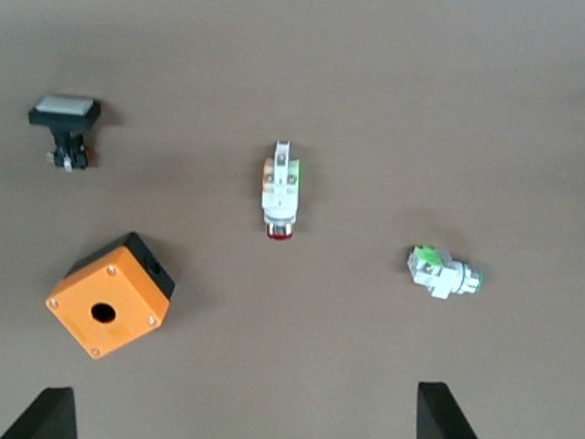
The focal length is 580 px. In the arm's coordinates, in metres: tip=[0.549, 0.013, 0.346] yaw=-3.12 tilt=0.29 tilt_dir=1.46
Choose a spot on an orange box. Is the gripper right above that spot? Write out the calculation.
Orange box: at (111, 299)
Where the gripper would land: (289, 101)
Error right in the picture: about -0.153 m
Error up in the picture: about -0.155 m
Picture right, in the arm's axes = (cos(yaw), sin(yaw)) = (cos(-3.12), sin(-3.12)) = (-1.000, -0.022)
Picture up, in the arm's axes = (-sin(yaw), cos(yaw)) = (0.022, -1.000)
Move = error right * picture right + error up * picture up = -0.153 * (-1.000, -0.022) + (-0.155) * (0.022, -1.000) = (0.150, 0.158) m
New position = tip + move = (0.549, 0.013) + (0.150, 0.158) = (0.699, 0.171) m
Length of the move = sqrt(0.150^2 + 0.158^2) = 0.218 m
Lined up (within 0.02 m)? 0.218 >= 0.02, so no
